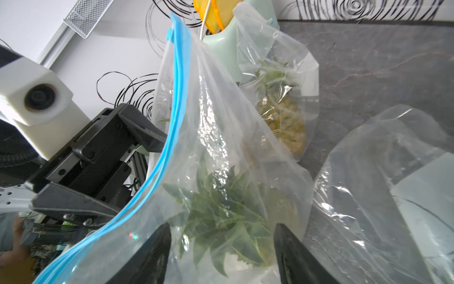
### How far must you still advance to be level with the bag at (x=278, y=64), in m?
roughly 0.25 metres

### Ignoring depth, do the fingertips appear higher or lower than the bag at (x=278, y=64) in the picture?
lower

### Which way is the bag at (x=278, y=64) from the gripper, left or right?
right

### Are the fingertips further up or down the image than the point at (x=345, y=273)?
up

